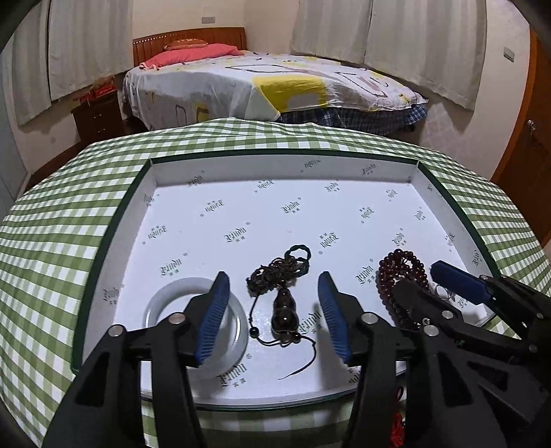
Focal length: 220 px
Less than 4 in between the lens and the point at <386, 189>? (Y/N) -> N
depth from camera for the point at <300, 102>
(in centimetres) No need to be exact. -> 45 cm
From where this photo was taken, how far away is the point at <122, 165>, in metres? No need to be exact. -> 0.25 m
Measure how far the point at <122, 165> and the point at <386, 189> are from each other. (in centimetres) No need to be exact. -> 36 cm
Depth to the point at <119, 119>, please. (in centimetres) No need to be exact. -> 139 cm
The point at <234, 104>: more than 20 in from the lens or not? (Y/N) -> N
